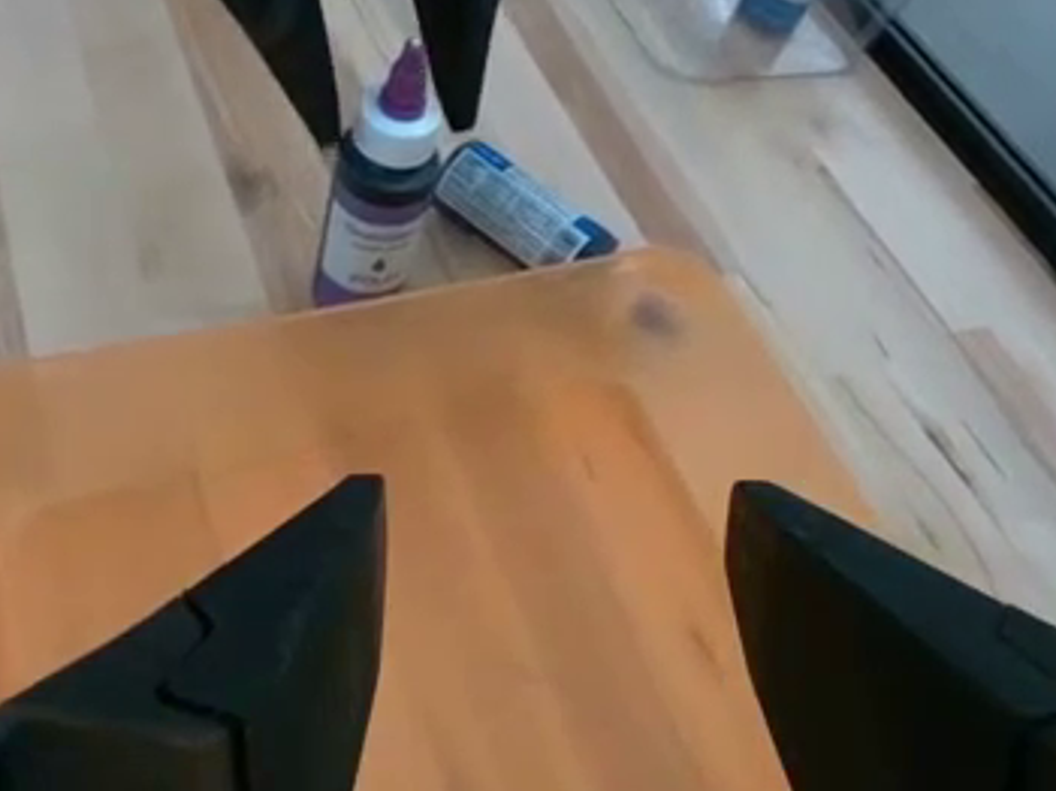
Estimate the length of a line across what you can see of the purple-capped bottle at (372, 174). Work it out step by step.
Physical size ≈ 3.4 cm
Endpoints: (335, 162), (432, 194)
Apparent size = √((432 − 335)² + (194 − 162)²) = 102 px
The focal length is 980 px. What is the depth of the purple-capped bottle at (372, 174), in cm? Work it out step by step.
Distance from the camera = focal length × physical size ÷ apparent size = 980 × 3.4 ÷ 102 = 32.7 cm
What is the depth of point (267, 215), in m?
0.404
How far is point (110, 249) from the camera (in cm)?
37.5
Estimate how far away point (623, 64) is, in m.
0.529
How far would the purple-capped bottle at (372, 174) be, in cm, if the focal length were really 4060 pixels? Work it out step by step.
Distance from the camera = focal length × physical size ÷ apparent size = 4060 × 3.4 ÷ 102 = 135.3 cm
